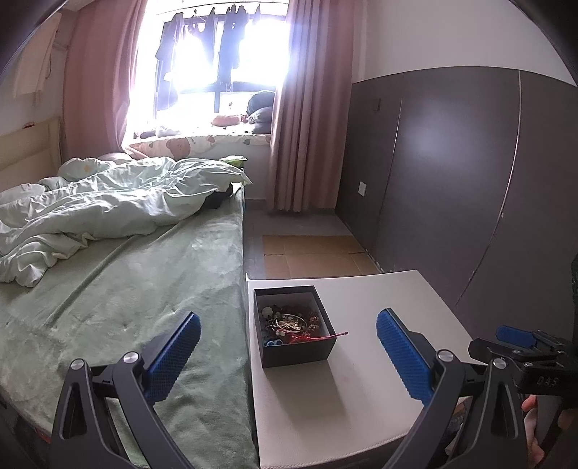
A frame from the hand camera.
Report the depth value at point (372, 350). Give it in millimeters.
Around 329 mm.

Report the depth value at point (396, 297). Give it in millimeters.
Around 448 mm.

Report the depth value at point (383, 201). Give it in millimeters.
Around 1237 mm.

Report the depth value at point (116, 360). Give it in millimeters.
Around 237 mm.

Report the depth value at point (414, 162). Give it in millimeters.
Around 926 mm.

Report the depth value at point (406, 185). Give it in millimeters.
Around 1012 mm.

